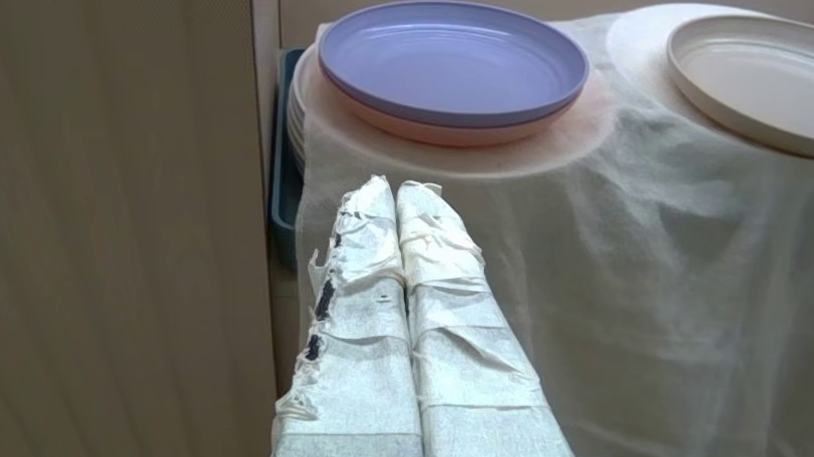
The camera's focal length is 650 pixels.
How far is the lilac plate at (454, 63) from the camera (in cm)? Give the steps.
Physical span ≈ 19.2 cm
Opposite edges: (320, 45), (584, 82)
Span in the image = √((584 - 320)² + (82 - 45)²) = 267 px
Distance = focal length · physical span / span in the image = 650 · 19.2 / 267 = 46.7 cm
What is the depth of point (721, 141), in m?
0.454
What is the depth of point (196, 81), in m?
0.310
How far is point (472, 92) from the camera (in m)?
0.474
